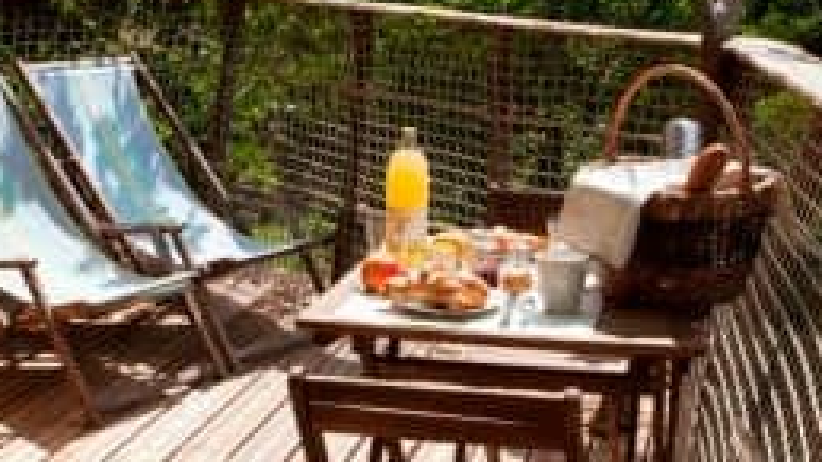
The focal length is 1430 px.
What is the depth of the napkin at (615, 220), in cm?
301.5
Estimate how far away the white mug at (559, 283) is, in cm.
305.9
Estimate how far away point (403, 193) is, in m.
3.451
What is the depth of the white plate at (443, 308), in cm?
304.6
